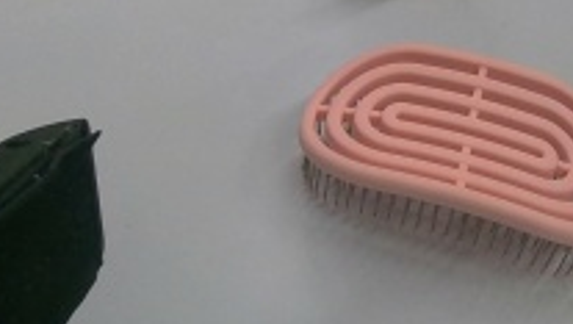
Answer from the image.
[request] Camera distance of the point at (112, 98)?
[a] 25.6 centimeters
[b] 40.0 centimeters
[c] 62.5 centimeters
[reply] [a] 25.6 centimeters
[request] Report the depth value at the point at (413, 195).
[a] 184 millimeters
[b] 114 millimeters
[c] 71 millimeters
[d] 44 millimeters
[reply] [a] 184 millimeters
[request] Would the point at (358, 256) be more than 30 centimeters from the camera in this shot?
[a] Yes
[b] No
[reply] [b] No
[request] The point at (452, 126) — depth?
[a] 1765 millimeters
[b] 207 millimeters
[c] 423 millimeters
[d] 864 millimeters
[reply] [b] 207 millimeters
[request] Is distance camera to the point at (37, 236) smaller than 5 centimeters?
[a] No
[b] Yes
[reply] [a] No
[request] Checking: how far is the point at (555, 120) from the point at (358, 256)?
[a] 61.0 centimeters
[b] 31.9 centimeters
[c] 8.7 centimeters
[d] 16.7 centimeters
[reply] [c] 8.7 centimeters
